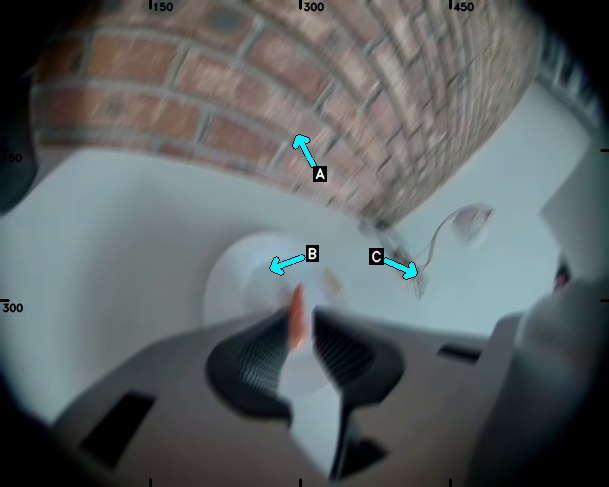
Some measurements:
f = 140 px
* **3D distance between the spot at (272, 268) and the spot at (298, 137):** 20 centimetres
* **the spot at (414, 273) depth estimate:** 46 centimetres
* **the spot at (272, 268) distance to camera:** 14 centimetres
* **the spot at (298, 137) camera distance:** 19 centimetres
